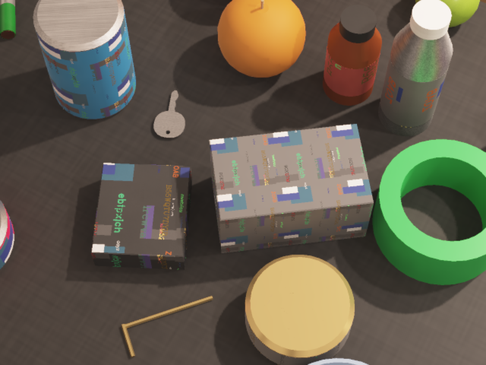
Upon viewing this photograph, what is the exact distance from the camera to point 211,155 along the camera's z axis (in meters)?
0.791

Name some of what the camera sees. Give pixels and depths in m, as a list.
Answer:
- can (86, 55): 0.791 m

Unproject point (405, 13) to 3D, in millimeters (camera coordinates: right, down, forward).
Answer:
(155, -161, 936)

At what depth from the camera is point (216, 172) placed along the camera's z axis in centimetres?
78.3

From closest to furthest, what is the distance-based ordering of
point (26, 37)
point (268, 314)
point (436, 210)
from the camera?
point (268, 314)
point (436, 210)
point (26, 37)

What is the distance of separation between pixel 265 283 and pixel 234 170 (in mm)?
93

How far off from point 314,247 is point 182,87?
19.7cm

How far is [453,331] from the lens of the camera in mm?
785

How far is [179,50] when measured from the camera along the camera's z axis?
916 mm

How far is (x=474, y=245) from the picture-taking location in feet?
2.519

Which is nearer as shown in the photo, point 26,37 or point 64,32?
point 64,32

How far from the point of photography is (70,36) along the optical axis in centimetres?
78.8

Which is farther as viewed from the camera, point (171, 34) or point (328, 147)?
point (171, 34)

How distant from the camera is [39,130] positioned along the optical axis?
0.875 meters

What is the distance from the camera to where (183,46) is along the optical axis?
3.013 feet

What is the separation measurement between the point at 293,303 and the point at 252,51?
0.227 metres

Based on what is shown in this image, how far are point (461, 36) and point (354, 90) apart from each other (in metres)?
0.134

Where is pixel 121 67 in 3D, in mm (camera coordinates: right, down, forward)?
(-103, -97, 833)
